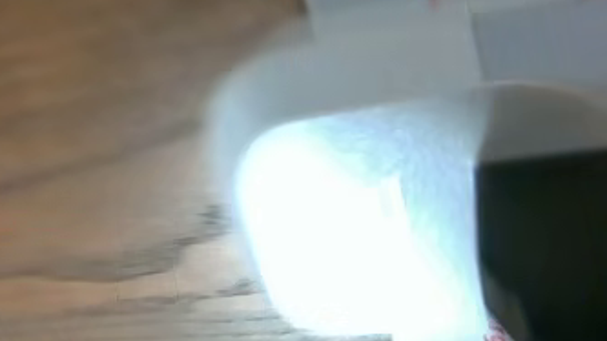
The surface at (13, 46) vs the surface at (462, 312): is the first one farther from the camera? Write 1 for yes and 0 for no. Answer: 1
How far is the surface at (374, 199) from me, looking through this camera? Answer: roughly 8.3 centimetres
How far does the surface at (203, 119) lie from the point of view of this shot? Answer: roughly 14.5 centimetres
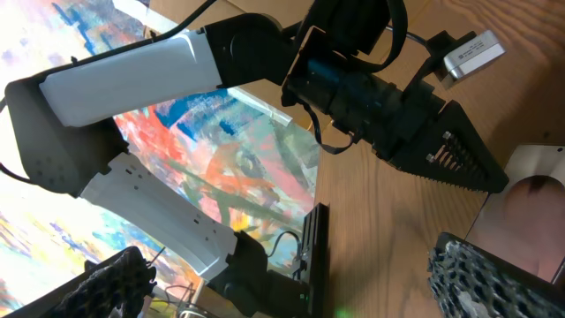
The surface at (386, 40) vs the surface at (391, 218): is the first one farther from the camera? Write 1 for yes and 0 for no. Answer: 1
How far is the surface at (133, 253) from me, looking through this camera? Answer: roughly 8.5 centimetres
How far does the surface at (455, 178) lie from the point of view of this shot? Answer: roughly 22.8 centimetres
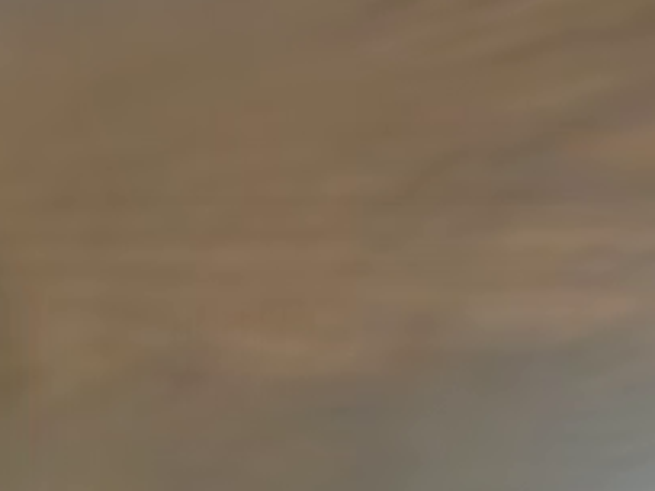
The surface at (486, 309) vs the surface at (200, 46): is the first one farther from the camera? Write 1 for yes and 0 for no. Answer: 0
How far is the surface at (624, 300) from me, looking through this camera? Answer: roughly 24.5 centimetres
How far does the surface at (467, 11) lie from the point of view of this shot? Answer: roughly 27.0 centimetres
